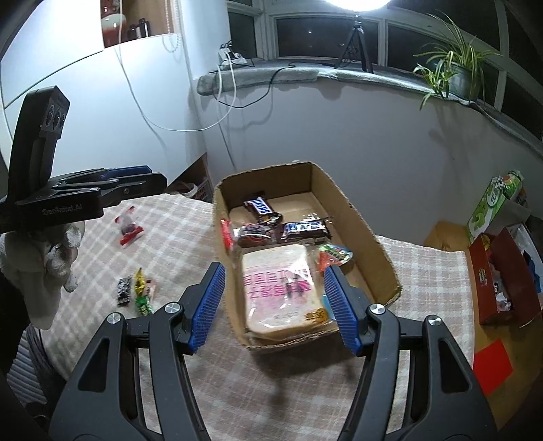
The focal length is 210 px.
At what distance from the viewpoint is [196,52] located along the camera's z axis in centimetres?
55.7

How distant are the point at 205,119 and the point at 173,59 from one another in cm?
27.4

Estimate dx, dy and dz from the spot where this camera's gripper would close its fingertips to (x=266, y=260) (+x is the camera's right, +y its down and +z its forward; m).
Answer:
(-0.008, 0.016, 0.102)

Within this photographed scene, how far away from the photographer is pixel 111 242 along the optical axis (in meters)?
0.322

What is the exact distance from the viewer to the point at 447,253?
0.810 ft

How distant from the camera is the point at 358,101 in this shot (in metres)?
0.483

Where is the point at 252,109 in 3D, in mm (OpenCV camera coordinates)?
(-67, -342, 620)

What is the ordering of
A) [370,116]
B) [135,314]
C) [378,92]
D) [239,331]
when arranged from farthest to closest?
[370,116], [378,92], [135,314], [239,331]

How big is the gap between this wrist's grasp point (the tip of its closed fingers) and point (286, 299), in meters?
0.079

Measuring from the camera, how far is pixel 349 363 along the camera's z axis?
172mm

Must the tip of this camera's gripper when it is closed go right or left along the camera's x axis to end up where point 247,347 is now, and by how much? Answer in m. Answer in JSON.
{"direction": "left", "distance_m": 0.022}

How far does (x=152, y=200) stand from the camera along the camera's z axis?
1.308 feet

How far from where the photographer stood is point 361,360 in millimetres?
172

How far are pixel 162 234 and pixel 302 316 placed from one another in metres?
0.274

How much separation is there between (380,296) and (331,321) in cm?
7.5

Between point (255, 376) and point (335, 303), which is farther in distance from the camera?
point (255, 376)

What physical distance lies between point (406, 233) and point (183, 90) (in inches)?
38.87

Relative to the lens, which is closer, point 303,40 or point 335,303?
point 335,303

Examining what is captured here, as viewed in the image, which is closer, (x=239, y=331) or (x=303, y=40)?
(x=239, y=331)

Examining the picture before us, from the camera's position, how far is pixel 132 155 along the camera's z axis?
49.5cm

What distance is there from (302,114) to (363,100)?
189 millimetres

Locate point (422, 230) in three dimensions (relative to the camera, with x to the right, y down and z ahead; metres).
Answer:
(0.580, 0.065, 0.661)

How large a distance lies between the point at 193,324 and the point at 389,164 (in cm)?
65.9

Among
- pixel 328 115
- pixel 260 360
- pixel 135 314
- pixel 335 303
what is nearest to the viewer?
pixel 335 303

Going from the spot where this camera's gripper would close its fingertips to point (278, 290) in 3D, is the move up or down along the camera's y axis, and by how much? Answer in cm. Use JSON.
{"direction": "down", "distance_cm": 4.0}

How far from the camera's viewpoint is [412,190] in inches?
22.86

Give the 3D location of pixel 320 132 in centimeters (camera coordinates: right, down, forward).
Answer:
(14.5, -24.7, 59.1)
